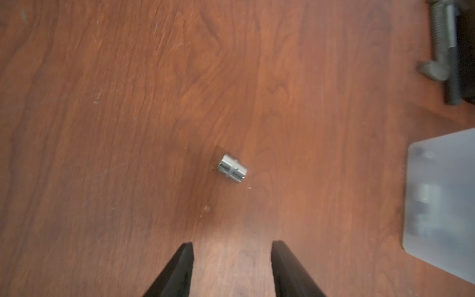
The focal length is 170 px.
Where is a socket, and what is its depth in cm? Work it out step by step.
Position in the image: (232, 168)
Opposite edges: (220, 161), (245, 176)
Span in pixels = sqrt((245 - 220)**2 + (176 - 161)**2) = 29 px
Physical span ~ 2.6 cm
Distance = focal length * physical span / span in pixels = 170 * 2.6 / 29 = 15.2 cm
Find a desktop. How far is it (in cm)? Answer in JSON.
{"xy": [102, 128], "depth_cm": 14.0}
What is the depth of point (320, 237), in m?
0.18
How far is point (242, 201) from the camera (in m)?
0.16
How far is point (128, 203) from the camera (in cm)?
13.9
